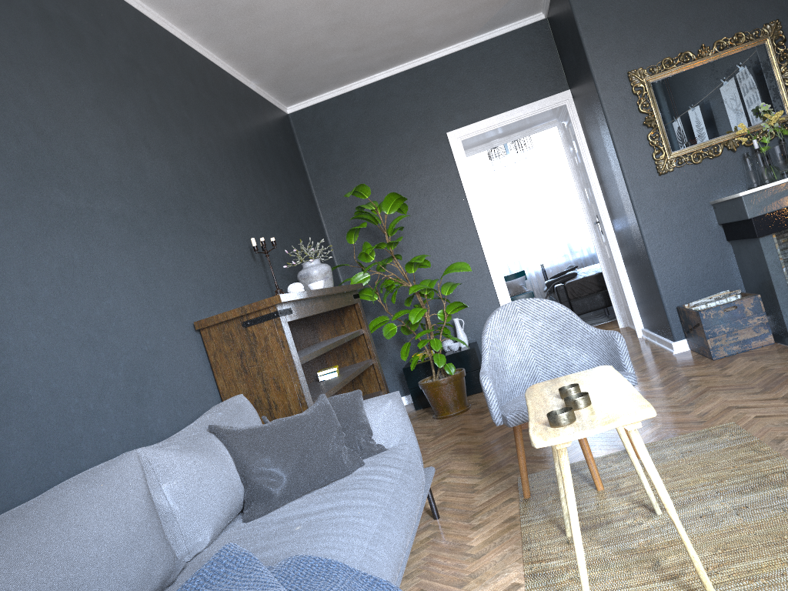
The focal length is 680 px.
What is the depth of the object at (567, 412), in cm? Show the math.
Edges: (586, 391), (551, 427)
Actual size ~ 14.1 cm
Size in pixels = sqrt((586 - 551)**2 + (427 - 391)**2) = 50 px
Distance from the camera = focal length * actual size / size in pixels = 680 * 14.1 / 50 = 191.8 cm
